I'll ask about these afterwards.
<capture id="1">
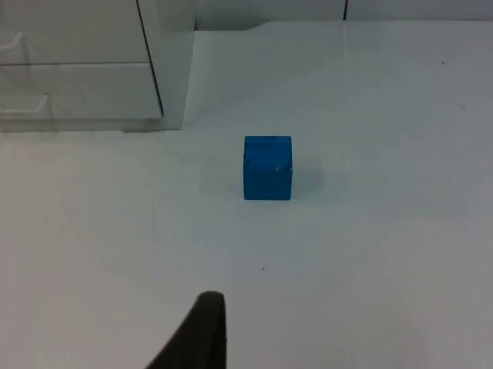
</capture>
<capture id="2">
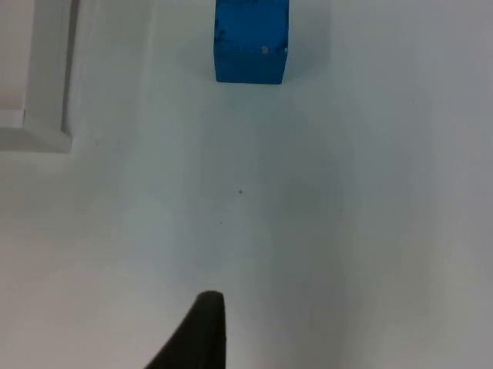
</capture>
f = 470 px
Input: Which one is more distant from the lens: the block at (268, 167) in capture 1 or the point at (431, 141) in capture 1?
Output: The point at (431, 141) in capture 1 sits farther back.
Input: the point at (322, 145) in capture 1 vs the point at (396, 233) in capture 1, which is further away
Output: The point at (322, 145) in capture 1, by depth.
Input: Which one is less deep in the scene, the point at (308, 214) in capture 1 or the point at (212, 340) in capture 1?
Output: Looks like the point at (212, 340) in capture 1.
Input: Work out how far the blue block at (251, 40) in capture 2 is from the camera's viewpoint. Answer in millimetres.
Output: 314 millimeters or so.
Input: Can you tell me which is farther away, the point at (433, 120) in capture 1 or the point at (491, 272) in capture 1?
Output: The point at (433, 120) in capture 1 is farther.
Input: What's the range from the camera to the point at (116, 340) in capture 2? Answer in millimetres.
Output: Approximately 324 millimeters.
